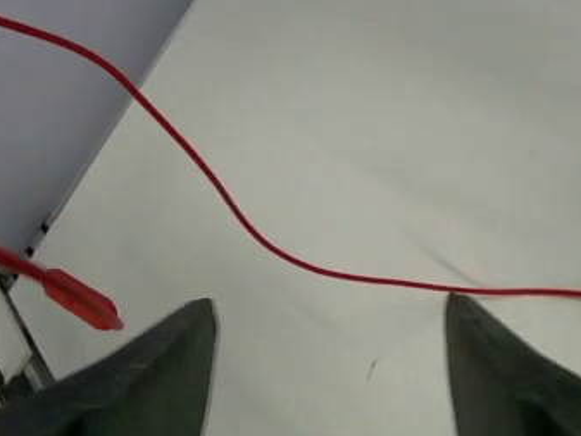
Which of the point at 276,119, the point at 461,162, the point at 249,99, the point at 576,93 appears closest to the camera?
the point at 576,93

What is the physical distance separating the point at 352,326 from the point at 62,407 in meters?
0.33

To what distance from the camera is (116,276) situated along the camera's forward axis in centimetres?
59.9

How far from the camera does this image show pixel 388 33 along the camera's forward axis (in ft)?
1.61

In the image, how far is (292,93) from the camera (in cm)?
53.8

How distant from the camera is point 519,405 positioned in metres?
0.08

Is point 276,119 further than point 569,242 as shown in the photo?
Yes

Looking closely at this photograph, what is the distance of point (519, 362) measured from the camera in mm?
99

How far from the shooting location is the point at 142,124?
67.7 cm

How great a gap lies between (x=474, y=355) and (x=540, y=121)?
11.65 inches

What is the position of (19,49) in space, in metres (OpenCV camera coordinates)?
(-0.266, -0.167, 0.699)

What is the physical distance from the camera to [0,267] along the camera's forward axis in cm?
76.0

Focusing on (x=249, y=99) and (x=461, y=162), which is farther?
(x=249, y=99)

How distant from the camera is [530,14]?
41.1cm

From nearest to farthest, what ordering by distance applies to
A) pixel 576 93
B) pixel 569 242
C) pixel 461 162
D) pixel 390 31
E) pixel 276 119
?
pixel 569 242
pixel 576 93
pixel 461 162
pixel 390 31
pixel 276 119

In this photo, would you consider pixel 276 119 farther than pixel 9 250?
No

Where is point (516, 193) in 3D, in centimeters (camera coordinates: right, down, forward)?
(12.5, -1.3, 36.8)

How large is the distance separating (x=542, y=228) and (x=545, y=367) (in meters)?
0.27

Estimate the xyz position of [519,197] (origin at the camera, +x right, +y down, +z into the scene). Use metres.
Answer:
(0.126, -0.011, 0.365)

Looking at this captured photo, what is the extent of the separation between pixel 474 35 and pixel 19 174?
520 mm

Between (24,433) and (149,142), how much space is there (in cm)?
59.1

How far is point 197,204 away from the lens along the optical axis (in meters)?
0.56

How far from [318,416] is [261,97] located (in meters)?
0.27
